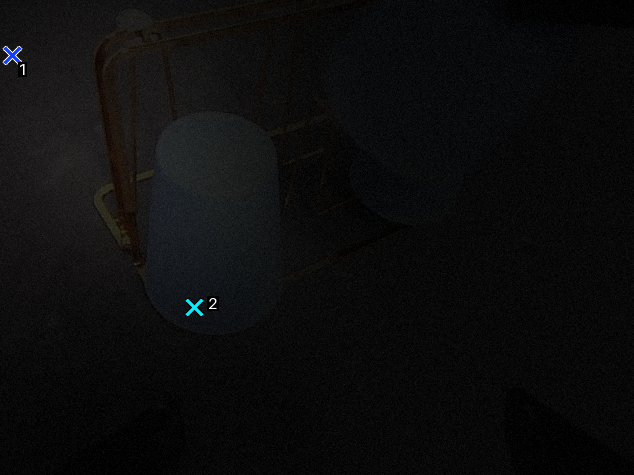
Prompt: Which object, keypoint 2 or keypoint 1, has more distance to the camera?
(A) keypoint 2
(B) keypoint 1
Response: (B) keypoint 1

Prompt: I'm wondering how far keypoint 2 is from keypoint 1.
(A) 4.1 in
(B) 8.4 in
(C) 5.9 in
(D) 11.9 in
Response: (D) 11.9 in

